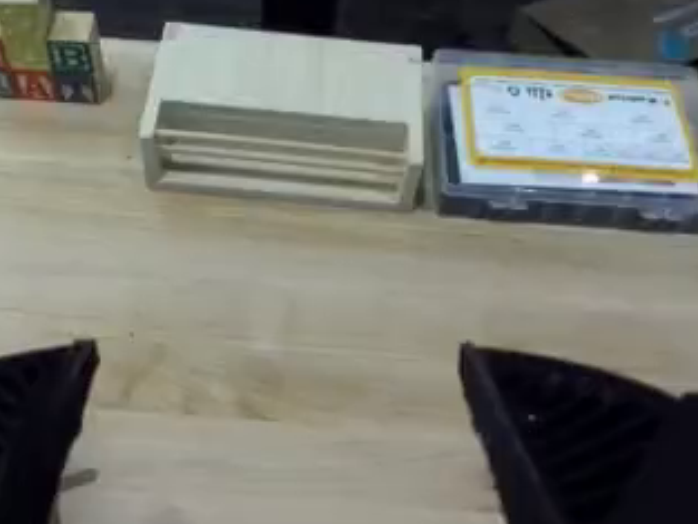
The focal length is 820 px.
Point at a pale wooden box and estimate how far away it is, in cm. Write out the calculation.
Position in the image: (284, 117)
Edge pixels: (146, 104), (421, 129)
Size in the image = √((421 - 146)² + (129 - 104)²) = 276 px
Physical size ≈ 18.3 cm
Distance from the camera = focal length · physical size / size in the image = 820 · 18.3 / 276 = 54.4 cm
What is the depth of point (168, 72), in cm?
55.8
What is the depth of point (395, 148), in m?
0.553
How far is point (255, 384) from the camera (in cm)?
49.2
